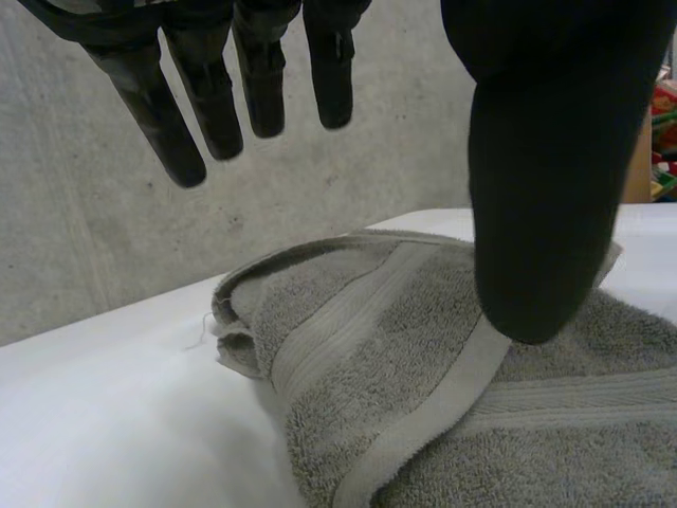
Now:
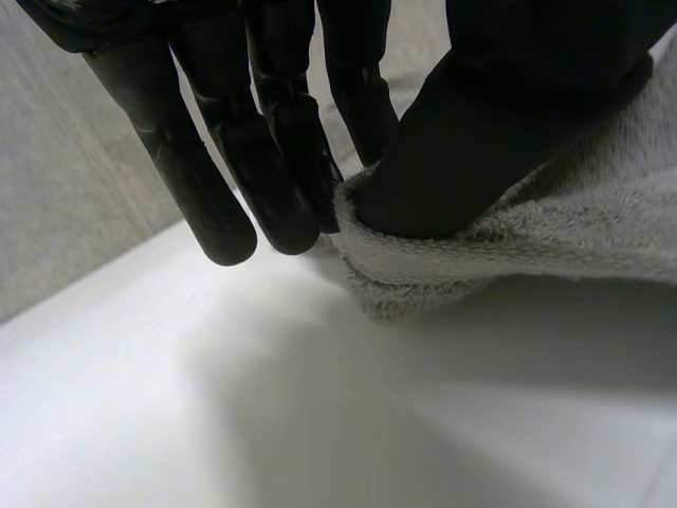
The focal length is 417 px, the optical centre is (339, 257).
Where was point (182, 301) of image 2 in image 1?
[124, 393]
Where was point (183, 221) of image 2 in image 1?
[141, 303]
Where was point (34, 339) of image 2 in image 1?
out of view
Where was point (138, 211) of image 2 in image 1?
[100, 285]
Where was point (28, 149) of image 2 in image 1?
[15, 212]
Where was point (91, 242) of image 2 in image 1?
[44, 306]
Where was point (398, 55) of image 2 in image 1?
[369, 194]
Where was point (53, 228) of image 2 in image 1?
[12, 286]
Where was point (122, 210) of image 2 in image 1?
[85, 281]
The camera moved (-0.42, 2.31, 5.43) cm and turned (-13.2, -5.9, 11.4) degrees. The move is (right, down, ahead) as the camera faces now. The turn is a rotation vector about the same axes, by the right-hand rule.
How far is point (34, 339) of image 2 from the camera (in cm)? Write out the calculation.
Match in image 1: out of view, so can't triangulate
Depth ≈ 34.4 cm
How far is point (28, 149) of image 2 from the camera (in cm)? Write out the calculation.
Match in image 1: (15, 212)
Lens distortion: small
Corrected for the turn = (15, 212) rotated by (13.2, 5.9, -11.4) degrees = (58, 178)
Parallax in x = 58 - 28 = 30 px
Pixels from centre = 58 - 339 = -281 px
Depth = (focal length · move right - pixels from centre · move ahead) / parallax = (417 · (-0.42) - (-281) · 5.43) / 30 = (-175.14 - (-1525.83)) / 30 = 1350.69 / 30 = 45.0 cm
